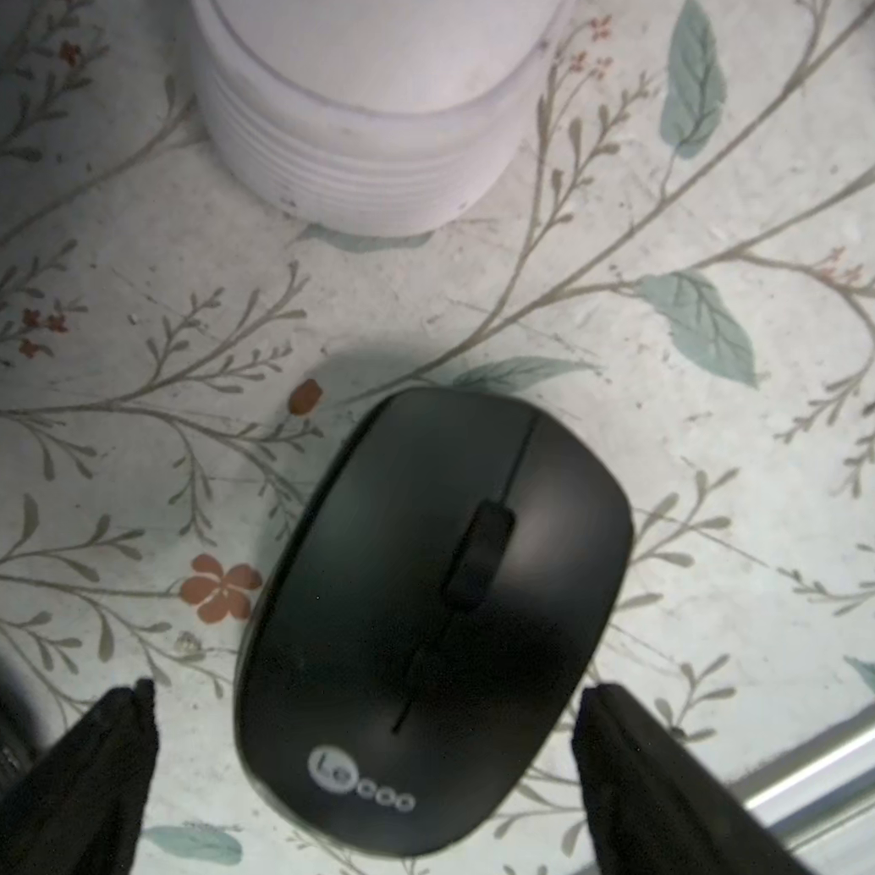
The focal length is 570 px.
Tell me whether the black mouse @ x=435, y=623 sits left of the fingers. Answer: no
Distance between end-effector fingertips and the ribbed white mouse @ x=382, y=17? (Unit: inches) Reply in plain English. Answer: 3.9 inches, roughly.
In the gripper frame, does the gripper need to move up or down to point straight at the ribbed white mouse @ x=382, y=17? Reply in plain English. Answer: Go up.
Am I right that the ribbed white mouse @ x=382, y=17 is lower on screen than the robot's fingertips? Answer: No.
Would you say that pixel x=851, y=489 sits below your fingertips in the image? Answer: No.
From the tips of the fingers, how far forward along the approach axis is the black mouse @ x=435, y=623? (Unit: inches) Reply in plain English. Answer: 0.2 inches along the approach axis.
